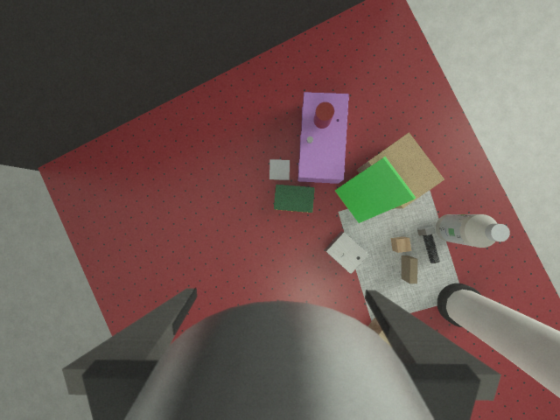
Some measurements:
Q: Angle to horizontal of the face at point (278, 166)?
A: around 0°
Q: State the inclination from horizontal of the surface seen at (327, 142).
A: around 0°
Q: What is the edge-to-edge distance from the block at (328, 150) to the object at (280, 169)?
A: around 0.8 in
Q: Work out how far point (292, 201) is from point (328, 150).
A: around 5.2 in
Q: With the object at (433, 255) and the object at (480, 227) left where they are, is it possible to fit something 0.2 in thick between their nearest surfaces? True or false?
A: true
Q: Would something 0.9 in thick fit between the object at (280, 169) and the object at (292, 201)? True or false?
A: false
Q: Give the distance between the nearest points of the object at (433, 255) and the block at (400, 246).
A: around 1.0 in
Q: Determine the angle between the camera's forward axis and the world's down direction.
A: around 3°
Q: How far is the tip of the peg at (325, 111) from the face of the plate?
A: around 1.7 in
